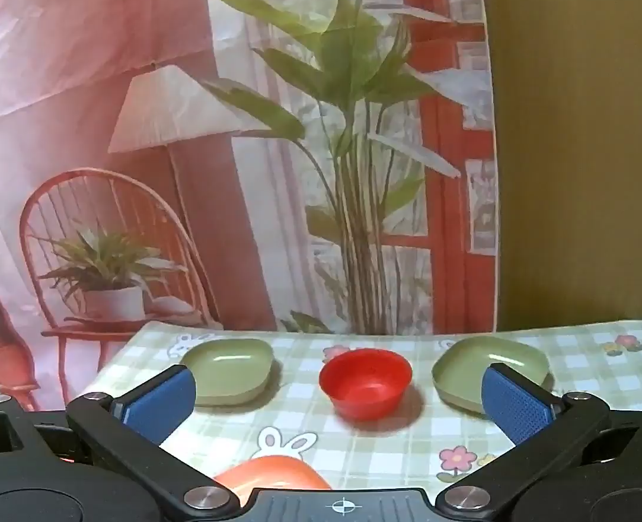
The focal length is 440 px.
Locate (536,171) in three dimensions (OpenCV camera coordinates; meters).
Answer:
(0.323, -0.136, 0.601)

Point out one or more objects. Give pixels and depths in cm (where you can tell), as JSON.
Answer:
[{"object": "red bowl", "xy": [366, 383], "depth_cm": 57.9}, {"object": "printed backdrop", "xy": [180, 145], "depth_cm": 65.7}, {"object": "orange-red dish", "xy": [273, 480]}, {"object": "green checked cloth", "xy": [596, 383]}]

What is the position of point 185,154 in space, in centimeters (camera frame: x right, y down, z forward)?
(-21.5, -16.7, 66.3)

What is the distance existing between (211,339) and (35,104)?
21.21 inches

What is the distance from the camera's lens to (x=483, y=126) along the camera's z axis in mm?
581

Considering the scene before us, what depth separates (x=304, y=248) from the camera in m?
0.72

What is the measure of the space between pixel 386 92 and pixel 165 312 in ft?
1.90

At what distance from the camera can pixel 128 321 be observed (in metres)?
0.86

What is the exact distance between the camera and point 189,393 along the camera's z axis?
123 millimetres

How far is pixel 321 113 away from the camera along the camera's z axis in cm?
61.3

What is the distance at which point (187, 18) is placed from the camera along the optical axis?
0.57 m

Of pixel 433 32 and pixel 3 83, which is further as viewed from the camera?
pixel 3 83

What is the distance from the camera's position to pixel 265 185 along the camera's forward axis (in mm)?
677

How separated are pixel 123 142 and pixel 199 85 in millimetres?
166

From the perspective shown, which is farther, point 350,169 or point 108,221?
point 108,221

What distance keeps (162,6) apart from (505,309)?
2.405 feet

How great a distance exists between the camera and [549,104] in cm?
56.1

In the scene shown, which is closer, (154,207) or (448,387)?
(448,387)
